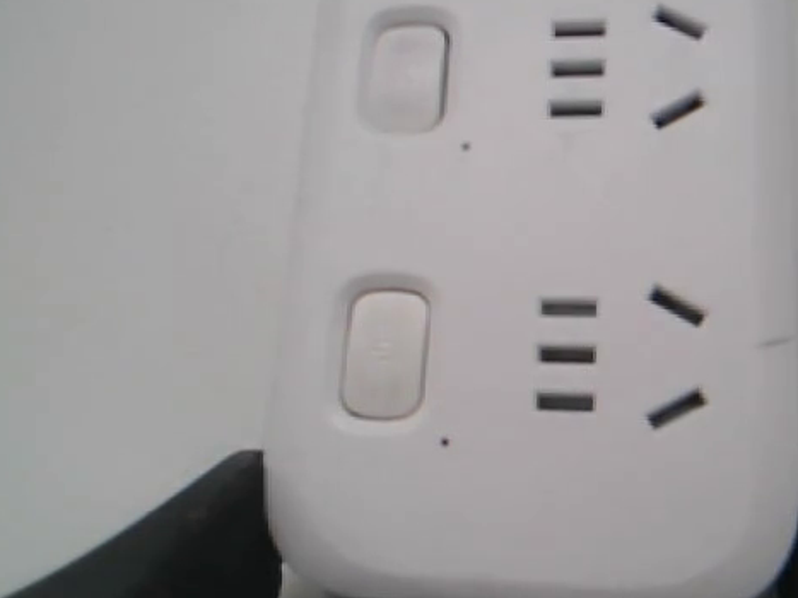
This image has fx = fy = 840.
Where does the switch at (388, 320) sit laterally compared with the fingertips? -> left: 2.0 cm
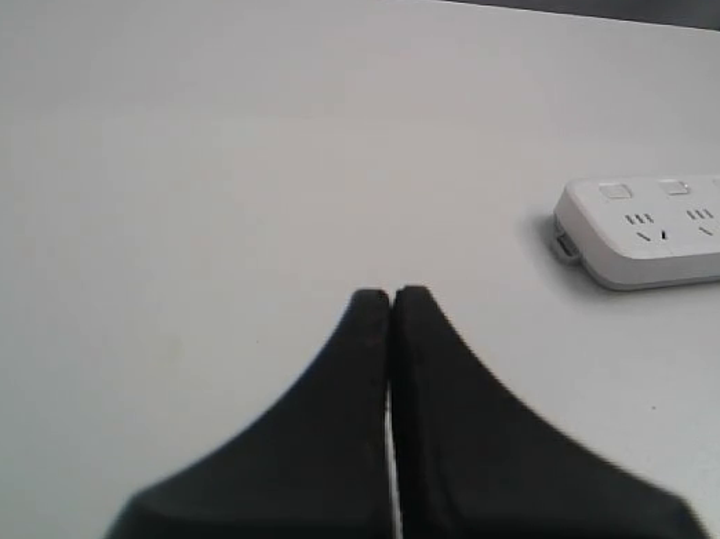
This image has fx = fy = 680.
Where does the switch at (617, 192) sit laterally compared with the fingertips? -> right: 13.5 cm
